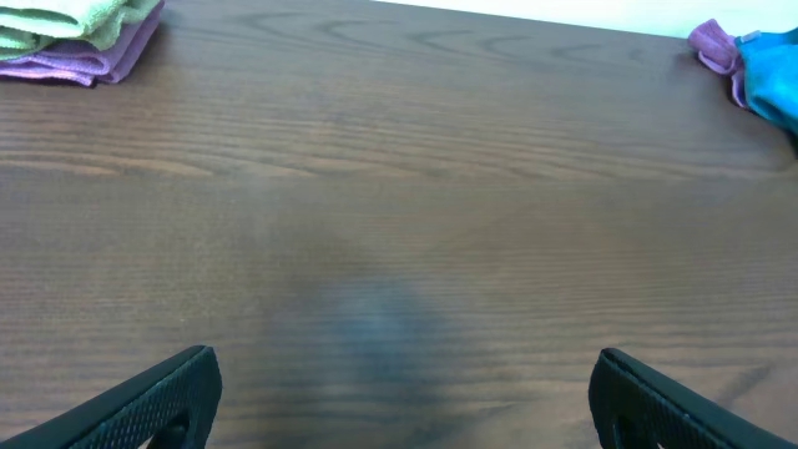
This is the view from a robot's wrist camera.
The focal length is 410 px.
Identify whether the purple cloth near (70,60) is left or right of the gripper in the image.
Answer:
Left.
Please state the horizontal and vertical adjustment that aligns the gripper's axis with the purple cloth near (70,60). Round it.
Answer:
26cm to the left, 5cm up.
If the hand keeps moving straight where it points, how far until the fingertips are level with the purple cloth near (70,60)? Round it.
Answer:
Approx. 26cm.
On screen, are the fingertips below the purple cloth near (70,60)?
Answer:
Yes.
